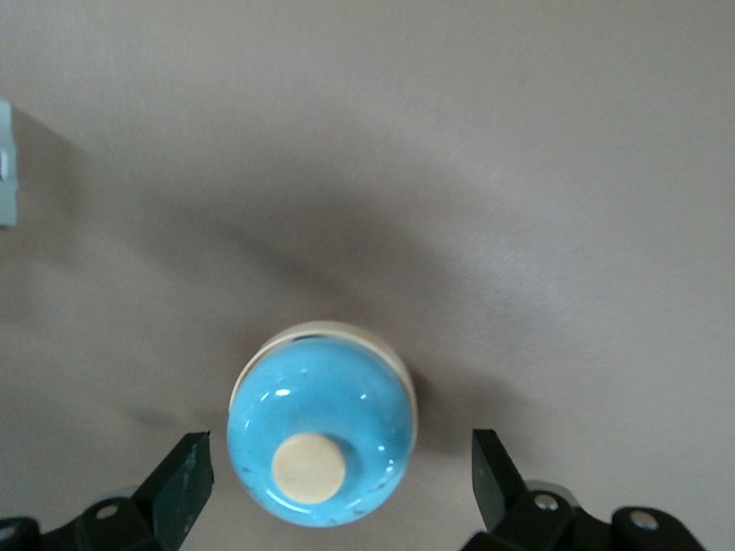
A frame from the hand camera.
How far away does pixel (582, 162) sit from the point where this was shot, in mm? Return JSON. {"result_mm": 154}
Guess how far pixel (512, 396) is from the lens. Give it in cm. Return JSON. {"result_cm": 16.3}
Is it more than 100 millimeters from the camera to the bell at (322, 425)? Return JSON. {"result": true}
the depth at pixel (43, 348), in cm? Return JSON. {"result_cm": 16.4}
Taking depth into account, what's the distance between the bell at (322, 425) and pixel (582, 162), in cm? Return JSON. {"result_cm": 12.3}
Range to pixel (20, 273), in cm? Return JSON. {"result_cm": 16.1}
